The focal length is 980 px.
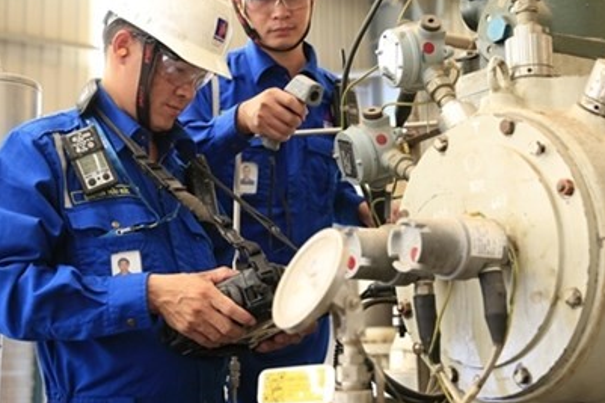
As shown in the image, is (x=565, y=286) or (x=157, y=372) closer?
(x=565, y=286)

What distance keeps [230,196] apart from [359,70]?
464cm

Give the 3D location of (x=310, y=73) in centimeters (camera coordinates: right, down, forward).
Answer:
(1, -25, 188)

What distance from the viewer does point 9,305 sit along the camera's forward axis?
1.24 m

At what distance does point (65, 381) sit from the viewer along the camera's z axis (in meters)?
1.34

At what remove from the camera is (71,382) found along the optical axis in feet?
4.39

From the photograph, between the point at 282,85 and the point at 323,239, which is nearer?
the point at 323,239

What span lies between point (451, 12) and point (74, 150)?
15.9 feet

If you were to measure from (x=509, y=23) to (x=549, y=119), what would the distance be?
0.68 ft

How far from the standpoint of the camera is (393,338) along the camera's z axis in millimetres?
2459

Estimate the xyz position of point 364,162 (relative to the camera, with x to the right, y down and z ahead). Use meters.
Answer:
(0.08, -0.05, 1.23)

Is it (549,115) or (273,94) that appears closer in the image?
(549,115)

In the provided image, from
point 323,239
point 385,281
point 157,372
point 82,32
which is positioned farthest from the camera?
point 82,32

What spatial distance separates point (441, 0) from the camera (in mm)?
6252

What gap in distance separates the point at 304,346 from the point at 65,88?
4.23 m

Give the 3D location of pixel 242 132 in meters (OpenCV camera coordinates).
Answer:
(-0.10, -0.11, 1.62)

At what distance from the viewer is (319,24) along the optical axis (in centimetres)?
643

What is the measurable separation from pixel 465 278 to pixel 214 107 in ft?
3.38

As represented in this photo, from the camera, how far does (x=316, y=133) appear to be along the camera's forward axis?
5.36 feet

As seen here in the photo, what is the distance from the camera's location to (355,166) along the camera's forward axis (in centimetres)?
125

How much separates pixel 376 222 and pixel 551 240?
27.3 inches

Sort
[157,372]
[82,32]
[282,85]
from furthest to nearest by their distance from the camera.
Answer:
[82,32], [282,85], [157,372]

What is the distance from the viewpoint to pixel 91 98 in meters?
1.42
